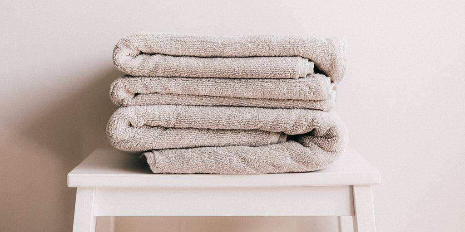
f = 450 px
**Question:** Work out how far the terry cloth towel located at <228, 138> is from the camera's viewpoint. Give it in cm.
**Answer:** 59.2 centimetres.

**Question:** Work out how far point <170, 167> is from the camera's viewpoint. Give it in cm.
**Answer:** 57.4 centimetres.

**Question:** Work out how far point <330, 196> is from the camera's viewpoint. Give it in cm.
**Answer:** 58.5 centimetres.

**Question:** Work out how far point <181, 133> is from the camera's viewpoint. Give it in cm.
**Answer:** 58.8 centimetres.

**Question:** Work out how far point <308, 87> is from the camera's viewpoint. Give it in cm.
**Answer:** 57.8 centimetres.

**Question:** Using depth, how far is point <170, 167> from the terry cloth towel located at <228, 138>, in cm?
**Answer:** 8.4 centimetres.

